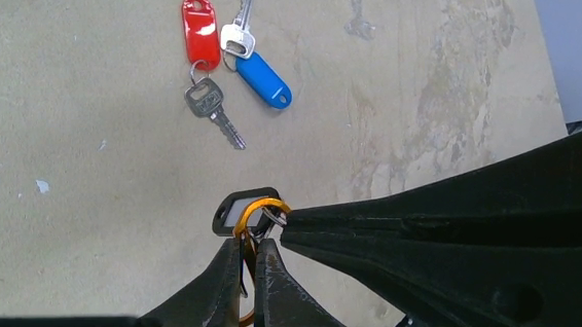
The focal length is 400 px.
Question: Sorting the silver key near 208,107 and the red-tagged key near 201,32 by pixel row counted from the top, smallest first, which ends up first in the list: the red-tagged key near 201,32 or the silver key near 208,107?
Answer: the red-tagged key

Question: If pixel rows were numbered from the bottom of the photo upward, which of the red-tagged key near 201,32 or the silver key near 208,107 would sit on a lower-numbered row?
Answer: the silver key

